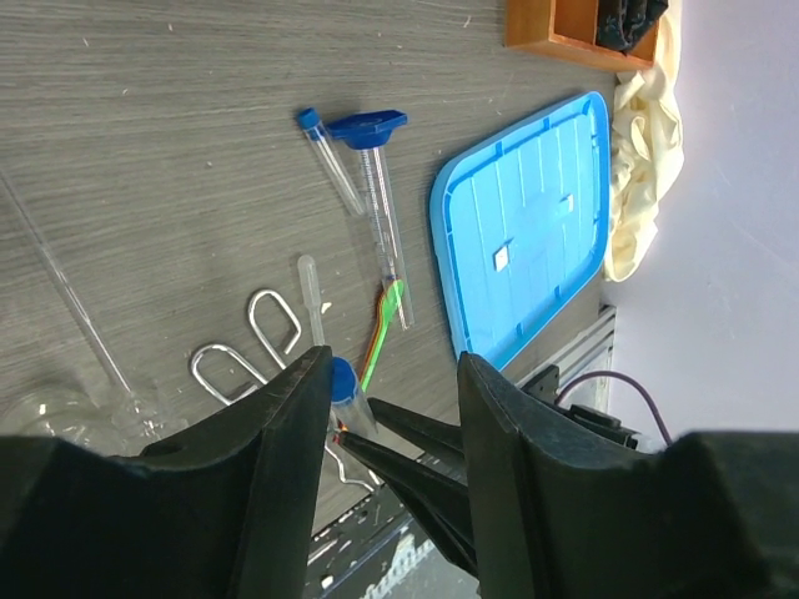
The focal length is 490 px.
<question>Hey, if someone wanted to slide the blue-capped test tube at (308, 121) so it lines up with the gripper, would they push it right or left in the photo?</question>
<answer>right</answer>
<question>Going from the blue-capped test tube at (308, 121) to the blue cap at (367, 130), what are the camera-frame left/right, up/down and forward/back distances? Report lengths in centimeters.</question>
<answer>right by 3.8 centimeters / down by 1.0 centimeters / back by 1.1 centimeters</answer>
